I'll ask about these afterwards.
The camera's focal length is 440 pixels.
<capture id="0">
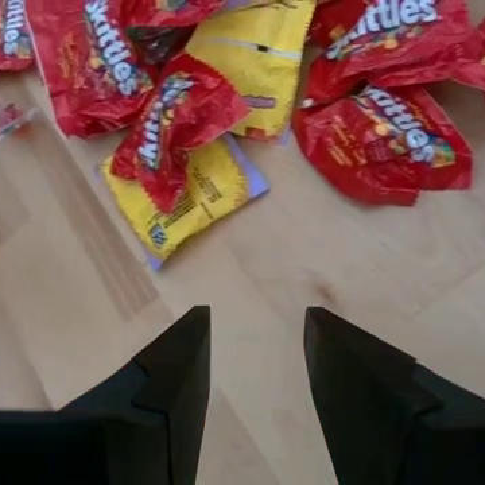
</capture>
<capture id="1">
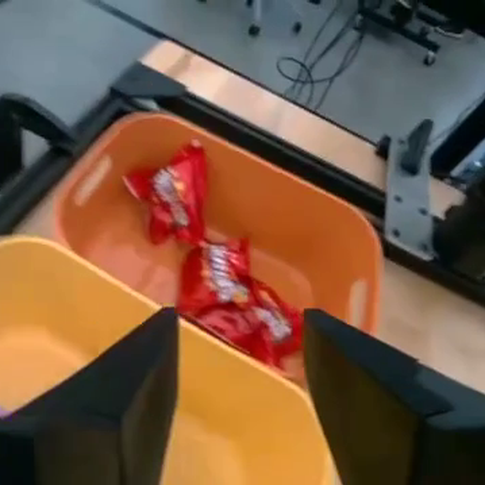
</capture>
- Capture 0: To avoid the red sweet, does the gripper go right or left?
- Left.
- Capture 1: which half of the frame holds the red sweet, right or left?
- Left.
